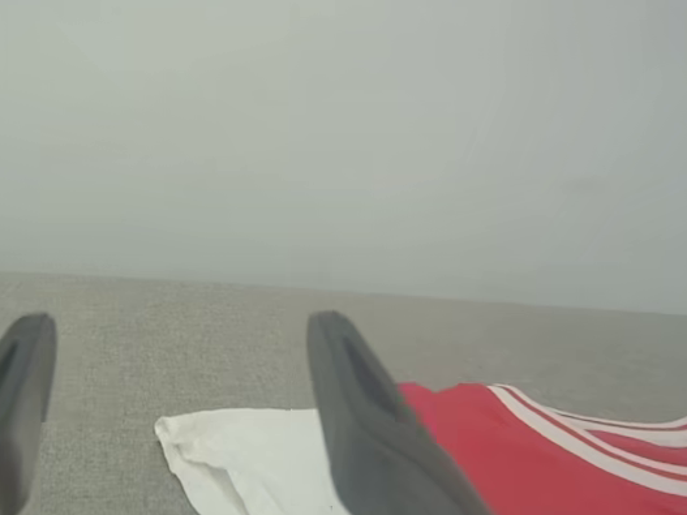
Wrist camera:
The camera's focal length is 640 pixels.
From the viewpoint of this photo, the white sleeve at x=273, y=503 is 27 cm away.
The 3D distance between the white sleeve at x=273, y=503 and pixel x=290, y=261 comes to 42 cm.
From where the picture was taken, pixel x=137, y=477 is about 26 cm away.
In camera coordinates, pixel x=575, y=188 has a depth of 76 cm.
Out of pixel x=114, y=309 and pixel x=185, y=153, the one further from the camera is pixel x=185, y=153.
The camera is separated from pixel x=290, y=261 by 67 cm.
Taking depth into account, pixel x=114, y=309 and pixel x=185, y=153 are 23 cm apart.
